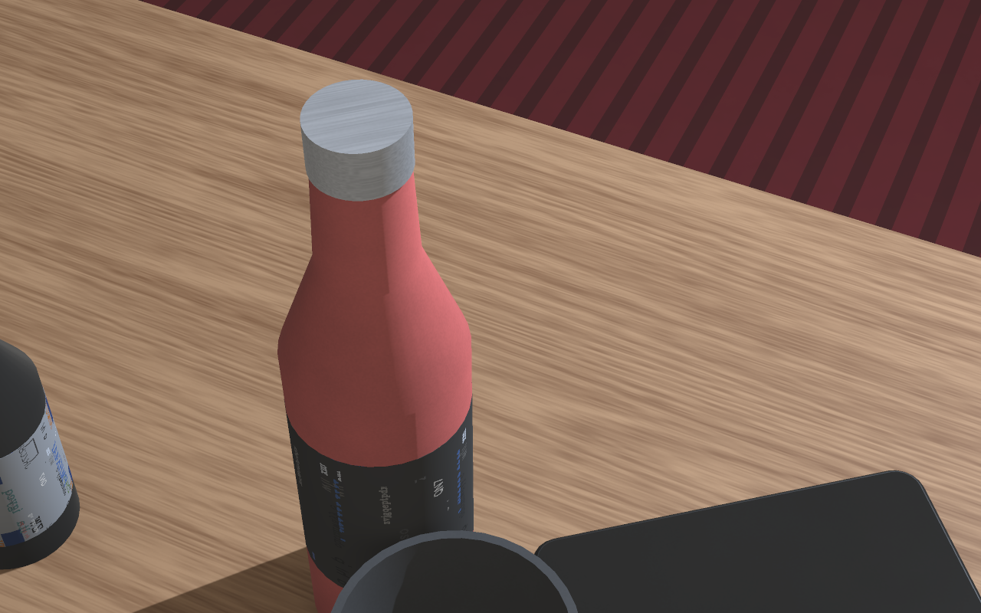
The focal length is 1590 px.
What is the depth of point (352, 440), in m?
0.479
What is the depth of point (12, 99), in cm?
77.9
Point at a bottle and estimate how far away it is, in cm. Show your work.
Position in the image: (372, 348)
Endpoints: (277, 355), (468, 327)
Size in the image = sqrt((468 - 277)**2 + (355 - 327)**2) = 193 px
Physical size ~ 5.9 cm
Depth = focal length * physical size / size in the image = 1590 * 5.9 / 193 = 48.6 cm
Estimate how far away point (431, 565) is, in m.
0.524
